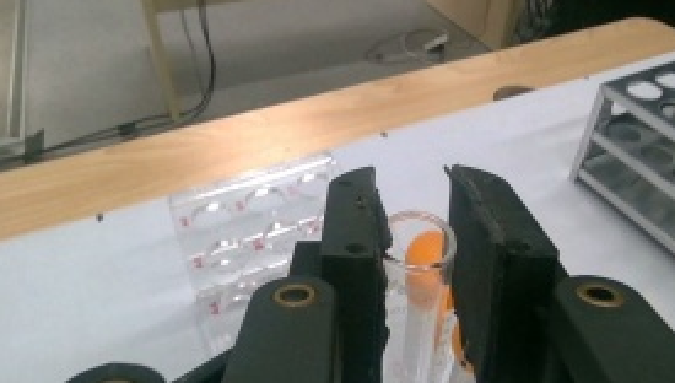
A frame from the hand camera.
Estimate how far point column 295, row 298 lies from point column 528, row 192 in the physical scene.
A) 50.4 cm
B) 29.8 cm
B

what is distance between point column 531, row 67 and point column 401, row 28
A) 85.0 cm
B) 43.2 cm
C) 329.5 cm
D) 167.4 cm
D

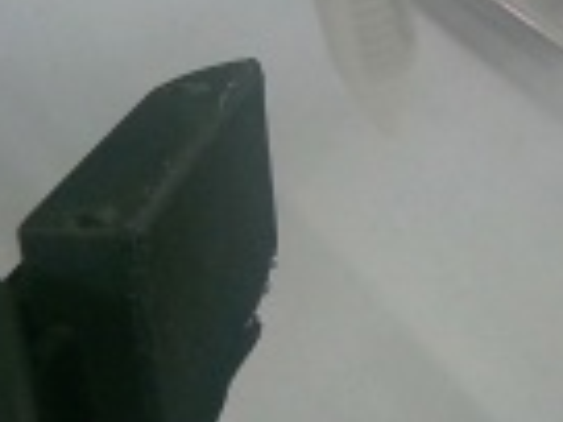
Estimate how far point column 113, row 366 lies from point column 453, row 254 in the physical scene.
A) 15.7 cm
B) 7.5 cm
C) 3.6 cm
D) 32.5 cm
A

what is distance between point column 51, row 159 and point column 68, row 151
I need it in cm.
0.5 cm.

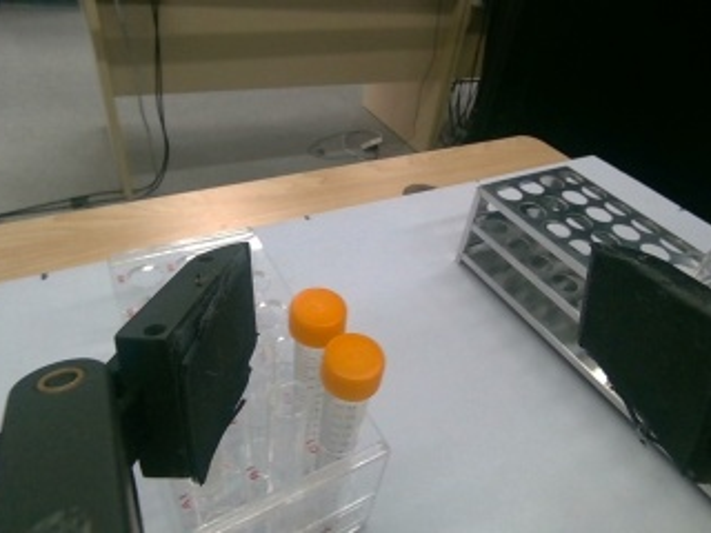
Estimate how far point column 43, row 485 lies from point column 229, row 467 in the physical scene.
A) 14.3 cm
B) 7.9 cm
A

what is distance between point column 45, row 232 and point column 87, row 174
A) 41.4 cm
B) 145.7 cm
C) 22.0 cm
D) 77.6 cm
B

